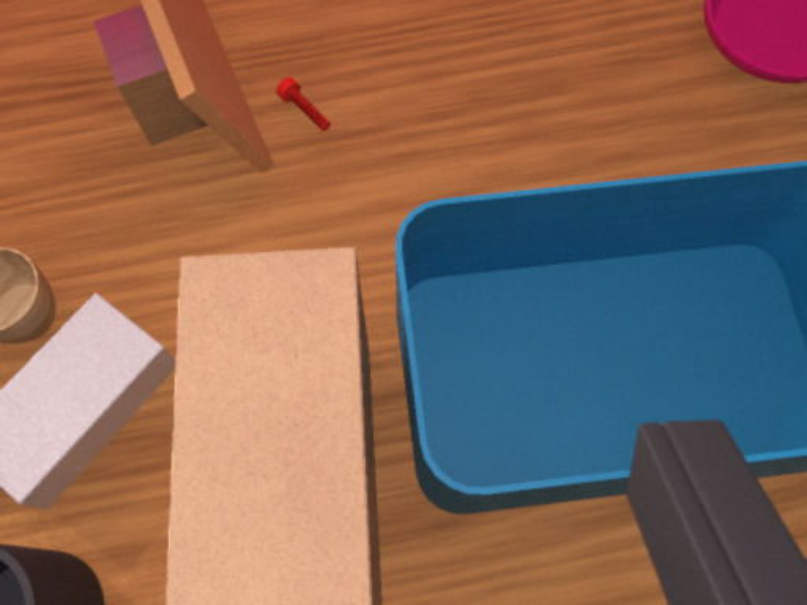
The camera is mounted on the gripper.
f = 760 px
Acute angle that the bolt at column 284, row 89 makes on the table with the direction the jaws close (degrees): 49 deg
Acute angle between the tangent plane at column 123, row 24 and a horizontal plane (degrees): 0 deg
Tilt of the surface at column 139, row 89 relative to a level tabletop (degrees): 89 deg
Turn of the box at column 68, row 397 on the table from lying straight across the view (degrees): 53 deg
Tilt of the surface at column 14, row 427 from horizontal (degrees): 0 deg
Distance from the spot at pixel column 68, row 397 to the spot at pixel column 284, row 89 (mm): 235 mm
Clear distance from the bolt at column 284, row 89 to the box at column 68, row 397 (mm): 171 mm
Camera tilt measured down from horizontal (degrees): 70 deg
